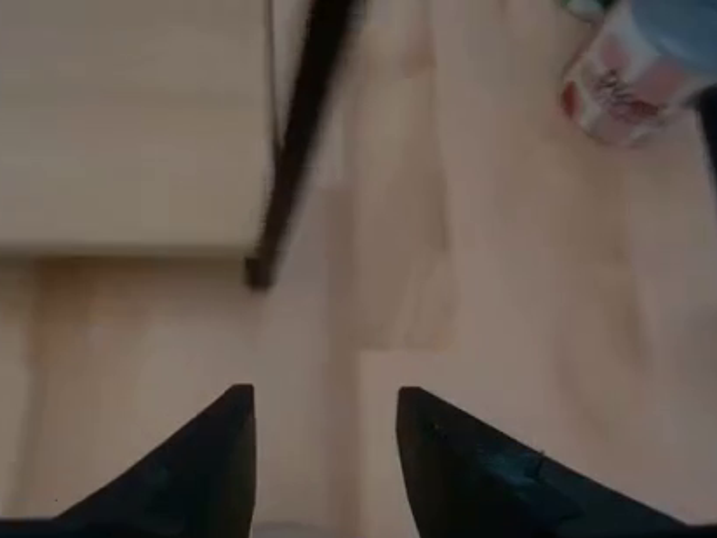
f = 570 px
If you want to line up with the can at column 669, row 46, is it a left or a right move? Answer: Right
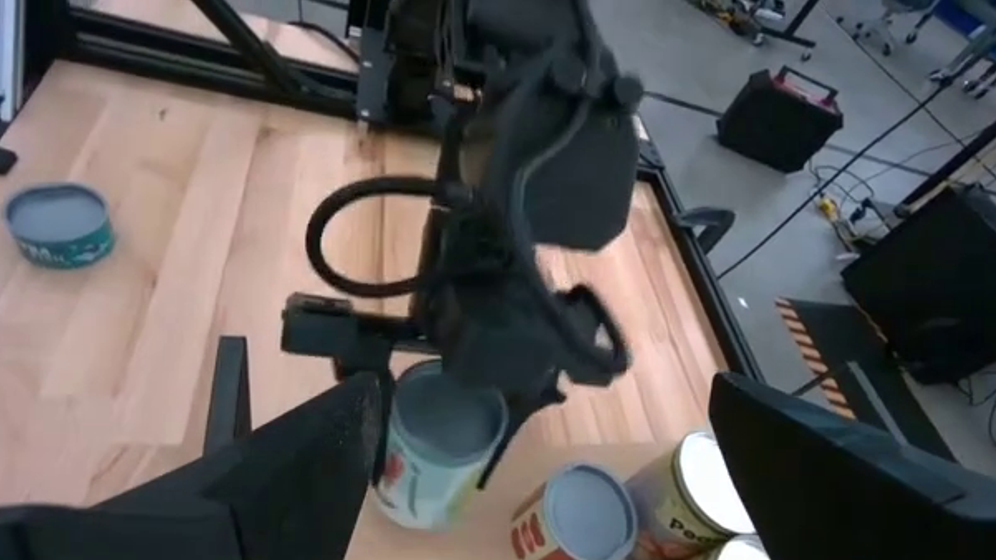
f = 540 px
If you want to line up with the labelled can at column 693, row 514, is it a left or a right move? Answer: Right
